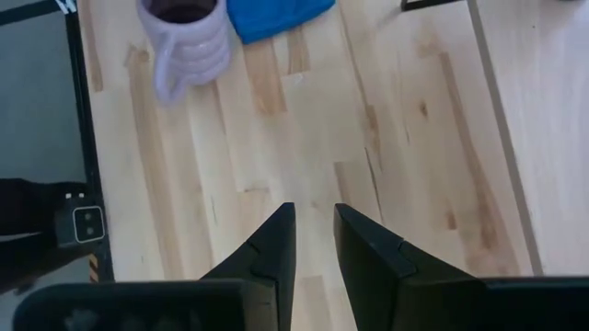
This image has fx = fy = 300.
Q: what is distance of the point at (x=207, y=244) to the camera
No need to be exact. Reply in plain English.
A: The photo places the point at (x=207, y=244) at a depth of 39 centimetres.
Q: How much larger is the depth of the point at (x=280, y=25) than that of the point at (x=477, y=17)? No need to be exact. Reply in plain English.
A: Seen from the camera, the point at (x=280, y=25) lies further off than the point at (x=477, y=17) by about 15 centimetres.
Q: Which is at less depth: the point at (x=449, y=220) or the point at (x=41, y=128)? Reply in plain English.
A: Of the point at (x=41, y=128) and the point at (x=449, y=220), the one nearer the lens is the point at (x=449, y=220).
Q: Give me the range from the camera to the point at (x=76, y=249). No need to be exact. Reply in plain English.
A: The point at (x=76, y=249) lies at roughly 37 centimetres from the camera.
Q: How far are the point at (x=449, y=220) and the point at (x=151, y=143) from each other? No need to be exact. Reply in plain English.
A: Taking depth into account, the point at (x=449, y=220) and the point at (x=151, y=143) are 40 centimetres apart.
